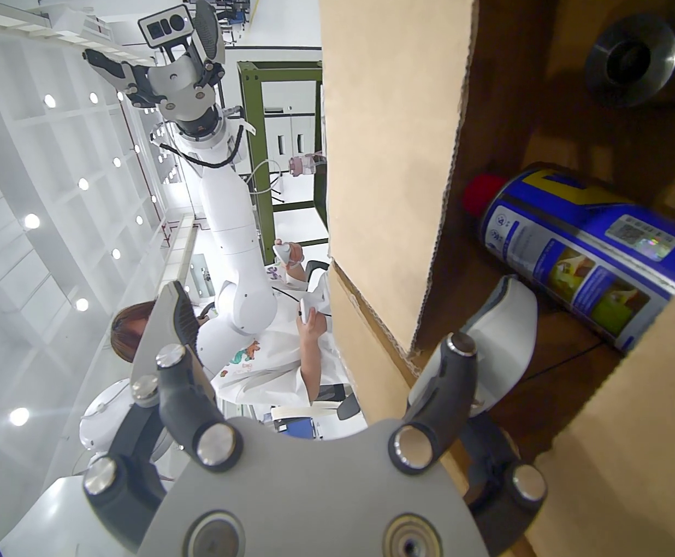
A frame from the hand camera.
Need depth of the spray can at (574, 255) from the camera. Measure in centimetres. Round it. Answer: 12cm or so.
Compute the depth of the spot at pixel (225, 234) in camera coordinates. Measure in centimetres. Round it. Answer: It's roughly 45cm from the lens.
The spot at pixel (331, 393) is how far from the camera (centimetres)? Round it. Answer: Depth: 102cm.
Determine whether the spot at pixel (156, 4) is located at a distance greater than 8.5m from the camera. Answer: No
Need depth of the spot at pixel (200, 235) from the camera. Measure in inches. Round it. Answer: It's about 252in away.
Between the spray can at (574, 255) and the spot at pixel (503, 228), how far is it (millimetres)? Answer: Around 44mm.
